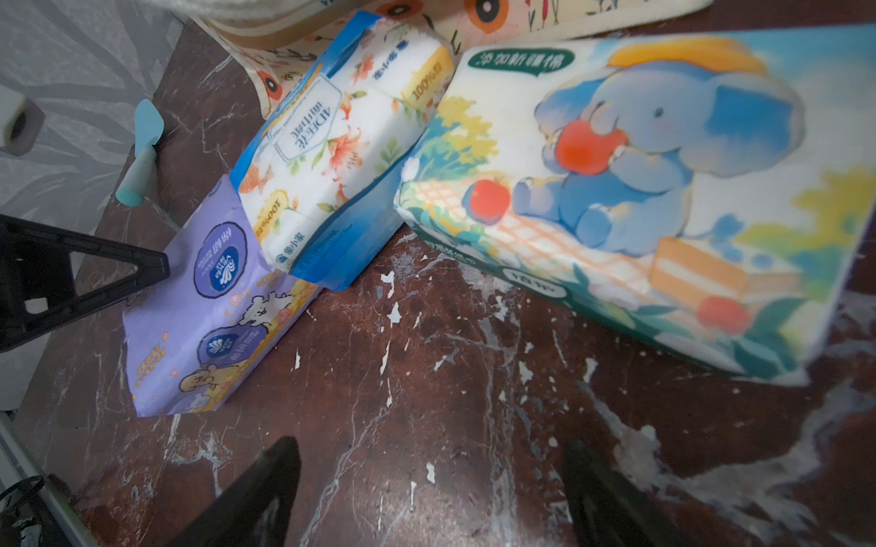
Operator: Starting from the centre of the picture, which direction leads away from the elephant pack at (640, 189), left or right?
[A] left [B] right
Robot: [A] left
Operator: To separate the blue-white pack at (341, 156) from the gripper, is it good advice to move the blue-white pack at (341, 156) toward the camera image's right?
[A] no [B] yes
Robot: [A] no
Operator: Suppose the photo is turned upside down. Does the purple pack at (203, 322) end up nearer the top than the elephant pack at (640, 189)?
[A] yes [B] no
Robot: [A] yes
Operator: If a function returns true when its first argument is farther from the camera, does `check(the elephant pack at (640, 189), the blue-white pack at (341, 156))` return true?
[A] no [B] yes
Robot: [A] no
Operator: Suppose the picture is rotated 180 degrees. Which side of the gripper would the purple pack at (203, 322) then be on, left or right?
[A] left [B] right
Robot: [B] right
Operator: Is the purple pack at (203, 322) lost if only the left half of the frame is kept?
[A] yes [B] no
Robot: [B] no
